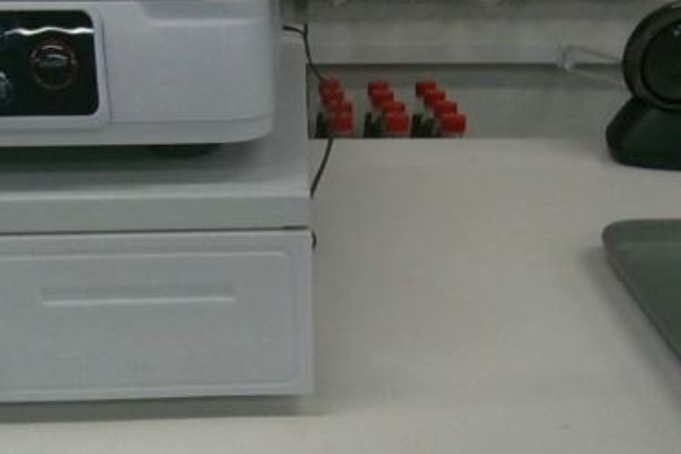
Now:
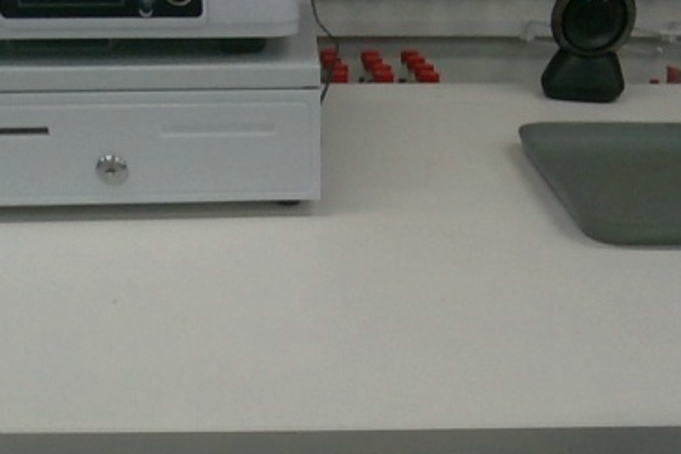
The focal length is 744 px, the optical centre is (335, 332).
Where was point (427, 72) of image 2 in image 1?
[450, 114]
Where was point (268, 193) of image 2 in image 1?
[226, 386]
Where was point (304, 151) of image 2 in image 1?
[286, 323]
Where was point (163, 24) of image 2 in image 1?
[31, 126]
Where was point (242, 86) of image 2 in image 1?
[176, 227]
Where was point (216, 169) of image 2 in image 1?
[139, 353]
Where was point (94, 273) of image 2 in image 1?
out of view
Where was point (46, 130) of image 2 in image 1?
out of view
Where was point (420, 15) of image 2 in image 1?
[438, 39]
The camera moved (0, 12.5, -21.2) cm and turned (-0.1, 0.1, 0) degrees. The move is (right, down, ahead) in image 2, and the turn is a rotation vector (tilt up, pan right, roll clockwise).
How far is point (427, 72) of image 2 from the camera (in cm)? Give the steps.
Match in image 1: (450, 114)
Lens distortion: small
Without the rotation = (450, 114) rotated by (0.1, -0.1, 0) degrees = (449, 113)
Parallax in y = 113 - 72 = 41 px
Pixels from centre = 113 - 332 = -219 px
Depth = (focal length * move down - pixels from centre * move ahead) / parallax = (744 * 12.5 - (-219) * (-21.2)) / 41 = (9300 - 4642.8) / 41 = 4657.2 / 41 = 113.6 cm
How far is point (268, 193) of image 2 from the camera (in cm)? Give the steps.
Match in image 1: (226, 386)
Lens distortion: small
Without the rotation = (226, 386) rotated by (0.1, -0.1, 0) degrees = (225, 385)
Parallax in y = 385 - 193 = 192 px
Pixels from centre = 385 - 332 = 53 px
Depth = (focal length * move down - pixels from centre * move ahead) / parallax = (744 * 12.5 - 53 * (-21.2)) / 192 = (9300 - (-1123.6)) / 192 = 10423.6 / 192 = 54.3 cm
